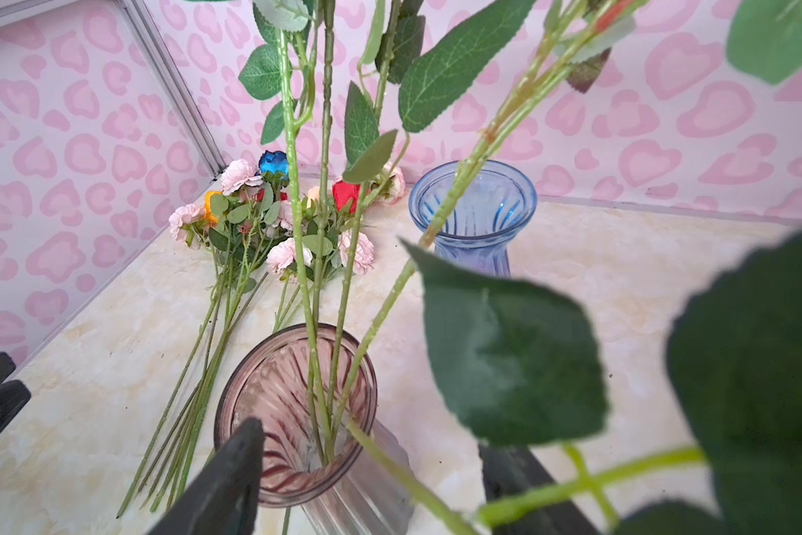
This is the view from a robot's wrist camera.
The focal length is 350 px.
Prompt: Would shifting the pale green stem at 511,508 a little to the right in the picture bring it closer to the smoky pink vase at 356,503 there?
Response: no

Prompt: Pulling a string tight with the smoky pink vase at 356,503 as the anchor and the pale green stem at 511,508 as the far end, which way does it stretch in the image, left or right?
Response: right

